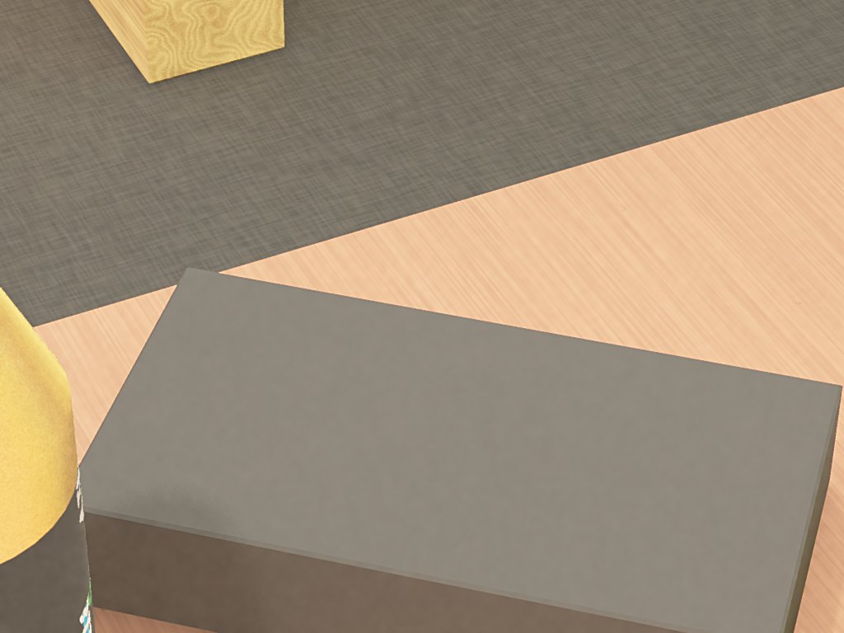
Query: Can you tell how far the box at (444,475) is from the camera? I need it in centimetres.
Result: ~61.2 centimeters
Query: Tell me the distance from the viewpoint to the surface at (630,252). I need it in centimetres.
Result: ~72.4 centimeters
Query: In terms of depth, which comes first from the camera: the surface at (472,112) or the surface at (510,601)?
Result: The surface at (510,601)
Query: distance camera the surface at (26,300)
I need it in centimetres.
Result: ~186.4 centimeters
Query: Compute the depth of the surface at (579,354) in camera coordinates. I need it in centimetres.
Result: ~64.5 centimeters
